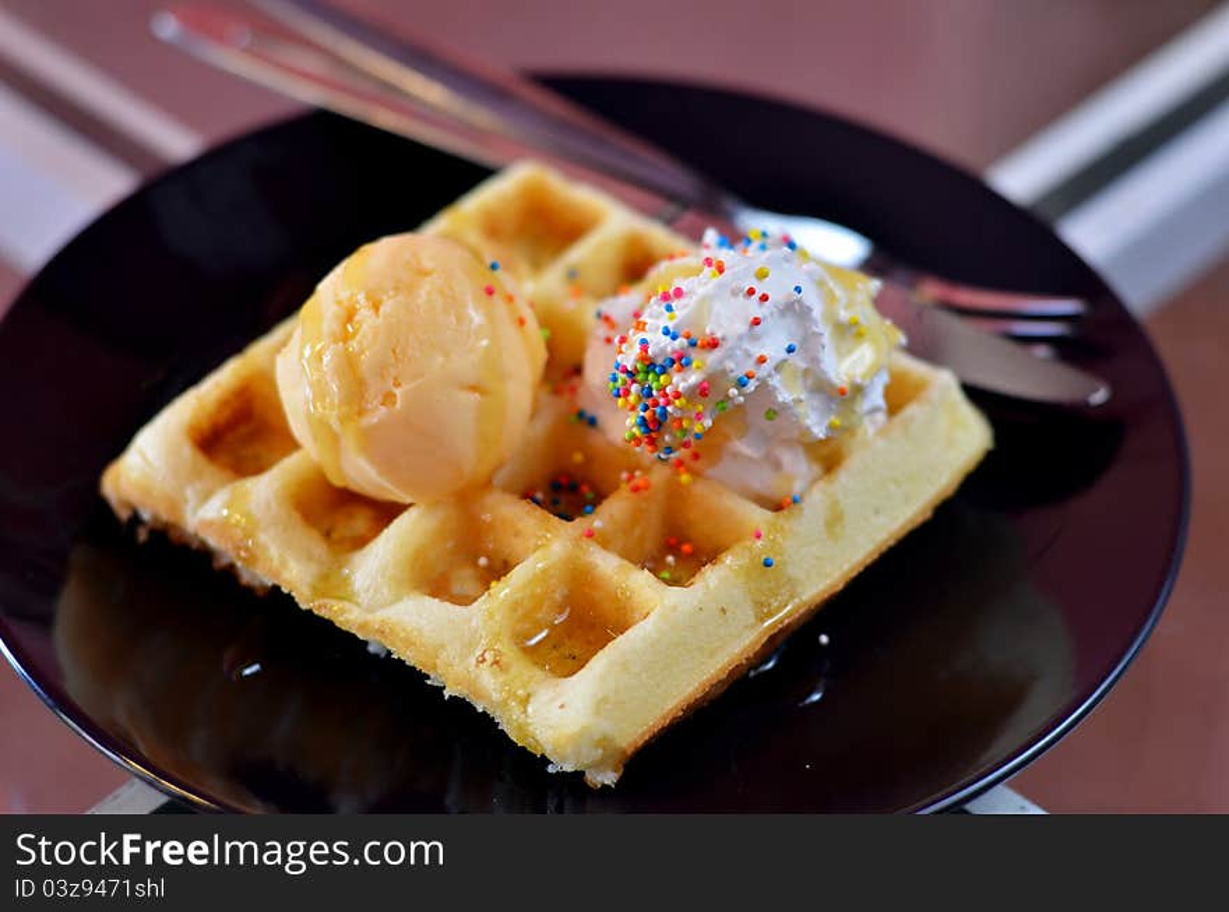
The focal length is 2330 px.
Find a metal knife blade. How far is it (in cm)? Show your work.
Position in the image: (985, 355)
Endpoints: (876, 305), (1099, 402)
Size in the image = sqrt((1099 - 876)**2 + (402 - 305)**2) = 243 px
Actual size ~ 4.7 cm
Distance from the camera = focal length * actual size / size in the image = 2330 * 4.7 / 243 = 45.1 cm
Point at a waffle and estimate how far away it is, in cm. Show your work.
Position in the image: (556, 521)
Endpoints: (102, 486), (919, 521)
Size in the image = sqrt((919 - 102)**2 + (521 - 486)**2) = 818 px
Actual size ~ 14.1 cm
Distance from the camera = focal length * actual size / size in the image = 2330 * 14.1 / 818 = 40.2 cm
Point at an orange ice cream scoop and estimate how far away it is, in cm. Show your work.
Position in the image: (411, 370)
Endpoints: (347, 485), (475, 256)
Size in the image = sqrt((475 - 347)**2 + (485 - 256)**2) = 262 px
Actual size ~ 4.4 cm
Distance from the camera = focal length * actual size / size in the image = 2330 * 4.4 / 262 = 39.1 cm
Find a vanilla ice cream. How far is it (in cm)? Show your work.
Position in the image: (742, 362)
Endpoints: (585, 379), (898, 342)
Size in the image = sqrt((898 - 585)**2 + (379 - 342)**2) = 315 px
Actual size ~ 5.4 cm
Distance from the camera = focal length * actual size / size in the image = 2330 * 5.4 / 315 = 39.9 cm
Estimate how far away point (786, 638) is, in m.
0.40
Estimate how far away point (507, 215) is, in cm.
46.5
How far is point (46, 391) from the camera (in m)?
0.44
